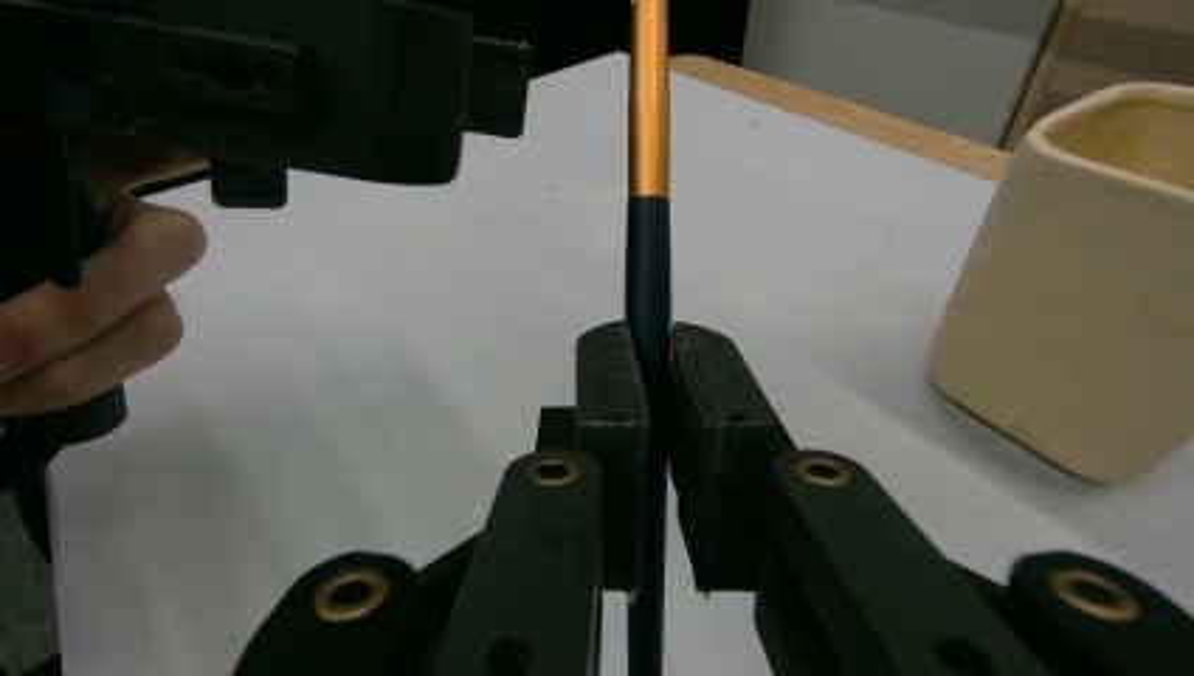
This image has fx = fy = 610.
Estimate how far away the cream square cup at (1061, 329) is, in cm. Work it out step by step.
Actual size ≈ 12.0 cm
Opposite edges: (1061, 111), (1061, 466)
Size in the image = 466 − 111 = 355 px
Distance = focal length × actual size ÷ size in the image = 610 × 12.0 ÷ 355 = 20.6 cm
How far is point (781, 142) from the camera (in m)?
0.435
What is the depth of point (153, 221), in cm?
16.3
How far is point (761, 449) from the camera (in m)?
0.073
